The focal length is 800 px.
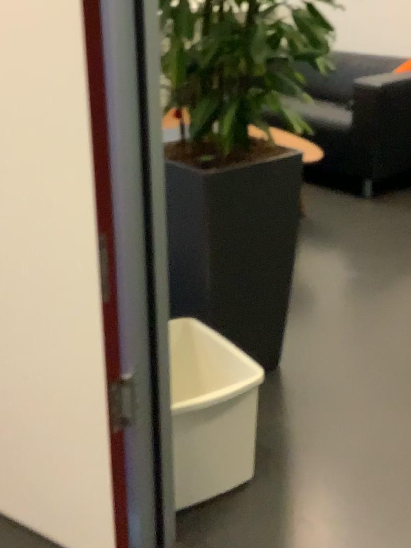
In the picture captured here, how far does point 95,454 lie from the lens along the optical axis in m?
1.76

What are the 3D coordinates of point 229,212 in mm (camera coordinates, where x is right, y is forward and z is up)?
(69, 2336, 180)

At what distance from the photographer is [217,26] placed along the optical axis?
2218 millimetres

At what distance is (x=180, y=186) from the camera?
222 centimetres

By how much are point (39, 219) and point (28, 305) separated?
21cm

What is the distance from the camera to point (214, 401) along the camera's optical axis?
2028mm

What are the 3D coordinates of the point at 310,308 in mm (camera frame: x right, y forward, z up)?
(409, 3146, -134)

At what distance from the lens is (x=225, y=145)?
92.2 inches

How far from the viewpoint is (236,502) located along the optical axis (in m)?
2.13

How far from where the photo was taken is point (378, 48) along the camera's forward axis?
483cm

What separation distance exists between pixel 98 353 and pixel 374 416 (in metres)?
1.10

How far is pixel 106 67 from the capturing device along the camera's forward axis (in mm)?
1483

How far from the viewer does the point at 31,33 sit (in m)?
1.46

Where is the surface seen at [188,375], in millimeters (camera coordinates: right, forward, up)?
(-44, 2098, -259)
